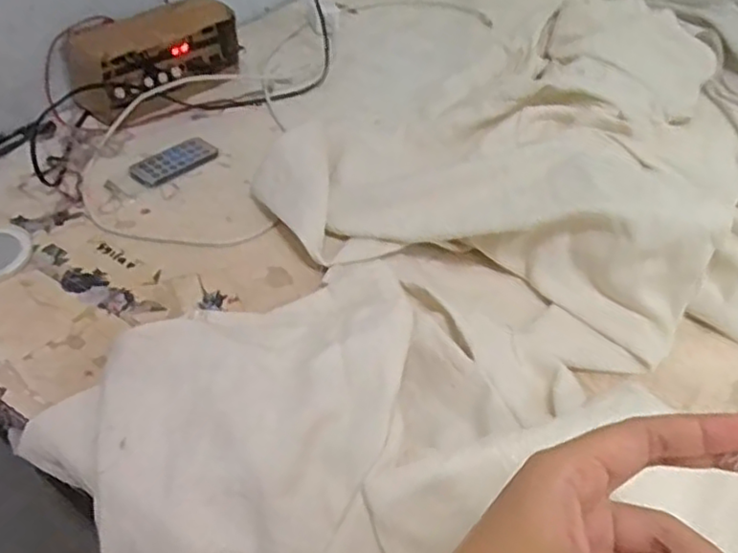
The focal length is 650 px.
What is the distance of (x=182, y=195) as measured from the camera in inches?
24.12

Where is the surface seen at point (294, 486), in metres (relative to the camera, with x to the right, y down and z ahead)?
(-0.041, 0.114, 0.343)

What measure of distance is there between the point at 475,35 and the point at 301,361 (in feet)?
1.980

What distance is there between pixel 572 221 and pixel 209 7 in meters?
0.499

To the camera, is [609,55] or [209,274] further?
[609,55]

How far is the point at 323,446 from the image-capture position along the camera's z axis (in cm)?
35.9

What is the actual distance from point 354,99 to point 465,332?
405 mm

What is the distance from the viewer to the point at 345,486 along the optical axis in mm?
347

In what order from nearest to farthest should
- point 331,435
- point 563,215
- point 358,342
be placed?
point 331,435 → point 358,342 → point 563,215

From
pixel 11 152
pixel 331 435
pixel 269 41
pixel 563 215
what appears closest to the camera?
pixel 331 435

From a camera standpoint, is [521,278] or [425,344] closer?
[425,344]

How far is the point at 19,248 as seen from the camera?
0.536 meters

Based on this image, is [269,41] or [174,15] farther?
[269,41]

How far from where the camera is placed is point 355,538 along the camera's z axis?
325 mm

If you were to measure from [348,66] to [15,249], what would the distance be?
0.457m

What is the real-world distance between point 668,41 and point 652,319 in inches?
16.18

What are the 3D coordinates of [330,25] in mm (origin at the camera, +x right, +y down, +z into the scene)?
(-52, -327, 880)

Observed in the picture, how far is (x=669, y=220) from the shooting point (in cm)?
45.2

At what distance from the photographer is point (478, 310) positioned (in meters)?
0.471

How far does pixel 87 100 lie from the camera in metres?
0.714

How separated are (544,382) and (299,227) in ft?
0.774

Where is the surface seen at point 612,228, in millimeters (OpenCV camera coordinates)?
(170, -33, 474)

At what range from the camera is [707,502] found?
337 millimetres
